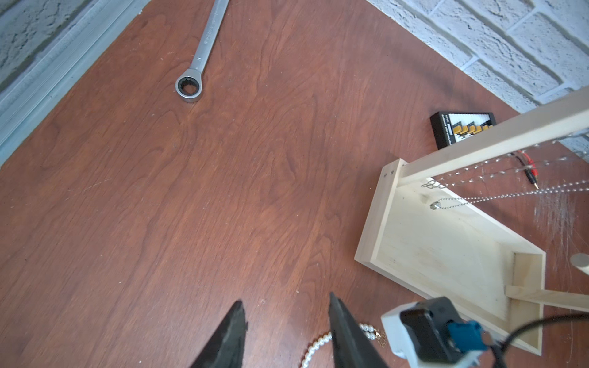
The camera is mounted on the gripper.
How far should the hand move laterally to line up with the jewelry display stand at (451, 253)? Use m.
0.264 meters right to line up with the jewelry display stand at (451, 253).
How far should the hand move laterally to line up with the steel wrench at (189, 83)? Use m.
0.138 meters left to line up with the steel wrench at (189, 83).
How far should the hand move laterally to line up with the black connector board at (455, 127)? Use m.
0.303 meters right to line up with the black connector board at (455, 127).
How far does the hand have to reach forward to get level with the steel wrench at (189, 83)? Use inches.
9.9 inches.
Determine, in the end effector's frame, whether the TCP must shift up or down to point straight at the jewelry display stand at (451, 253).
In the gripper's frame, the vertical direction toward the jewelry display stand at (451, 253) is down.
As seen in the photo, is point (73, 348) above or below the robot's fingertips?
Point (73, 348) appears below the robot's fingertips in the photo.
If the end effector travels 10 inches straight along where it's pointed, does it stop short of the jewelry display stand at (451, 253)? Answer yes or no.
No
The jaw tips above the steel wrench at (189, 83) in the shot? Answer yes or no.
No.
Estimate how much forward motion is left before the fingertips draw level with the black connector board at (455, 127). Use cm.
It's 32.4 centimeters.
